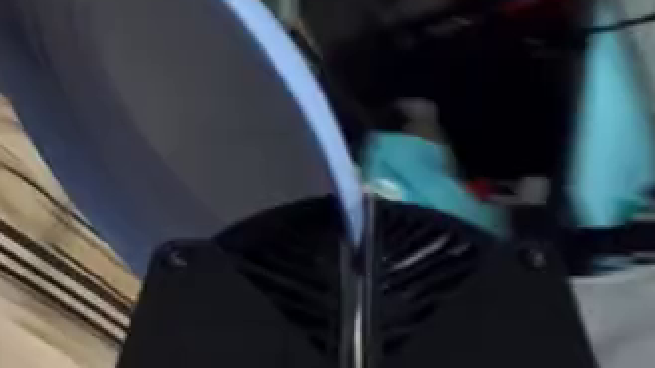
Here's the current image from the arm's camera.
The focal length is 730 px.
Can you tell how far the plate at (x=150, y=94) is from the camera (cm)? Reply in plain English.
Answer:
Depth: 23 centimetres.
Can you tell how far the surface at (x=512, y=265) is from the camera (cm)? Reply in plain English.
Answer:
Depth: 15 centimetres.
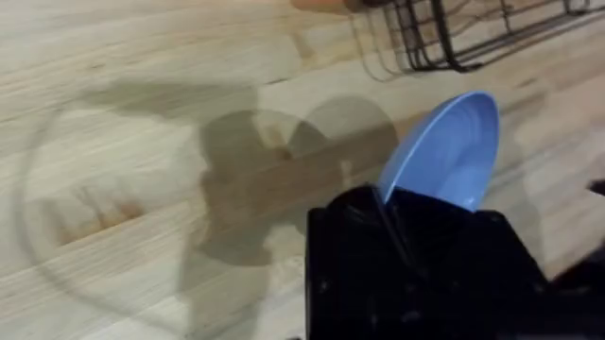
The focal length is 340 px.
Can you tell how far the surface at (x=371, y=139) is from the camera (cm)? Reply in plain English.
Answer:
Depth: 44 centimetres.
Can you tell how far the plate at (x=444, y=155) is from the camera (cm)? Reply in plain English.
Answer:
Depth: 23 centimetres.
